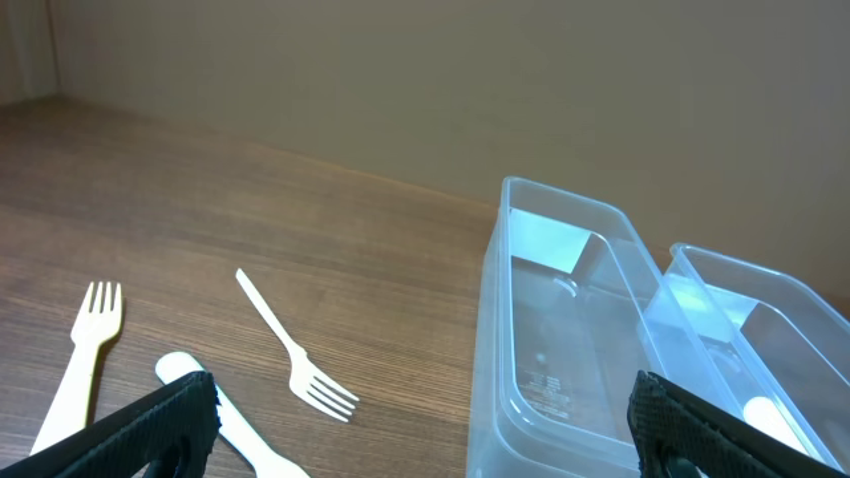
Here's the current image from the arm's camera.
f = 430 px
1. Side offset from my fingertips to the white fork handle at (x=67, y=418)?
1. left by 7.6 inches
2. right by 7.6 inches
1. left by 7.6 inches
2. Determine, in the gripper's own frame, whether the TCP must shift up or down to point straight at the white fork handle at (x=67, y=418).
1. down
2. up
1. down
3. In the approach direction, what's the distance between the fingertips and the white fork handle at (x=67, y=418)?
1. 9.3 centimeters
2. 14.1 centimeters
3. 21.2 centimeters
1. 9.3 centimeters
